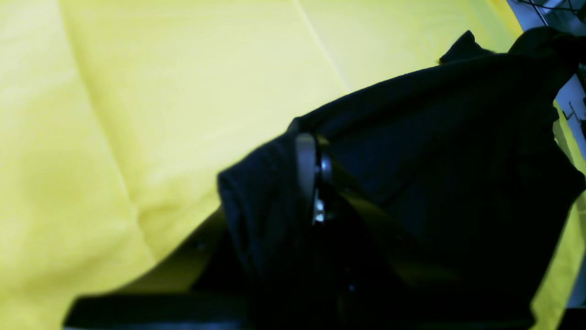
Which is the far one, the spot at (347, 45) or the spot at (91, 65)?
The spot at (347, 45).
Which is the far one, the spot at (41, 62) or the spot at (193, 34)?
The spot at (193, 34).
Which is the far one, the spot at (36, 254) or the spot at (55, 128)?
The spot at (55, 128).
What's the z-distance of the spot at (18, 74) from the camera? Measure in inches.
6.0 inches.
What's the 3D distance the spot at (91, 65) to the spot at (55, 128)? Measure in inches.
2.0 inches.
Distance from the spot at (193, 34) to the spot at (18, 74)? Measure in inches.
4.7 inches.
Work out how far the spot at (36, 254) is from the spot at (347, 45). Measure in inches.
12.5 inches.
